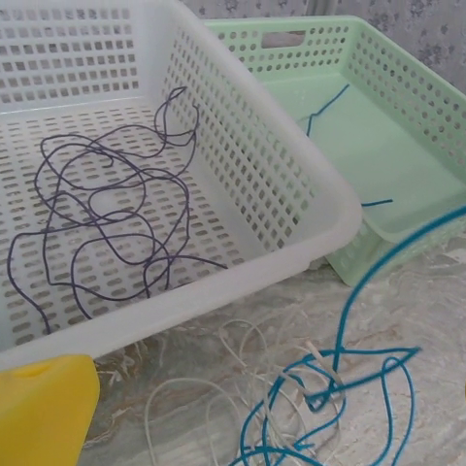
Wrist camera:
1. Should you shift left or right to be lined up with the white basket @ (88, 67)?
Left
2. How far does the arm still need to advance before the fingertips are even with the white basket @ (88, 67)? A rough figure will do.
About 14 inches
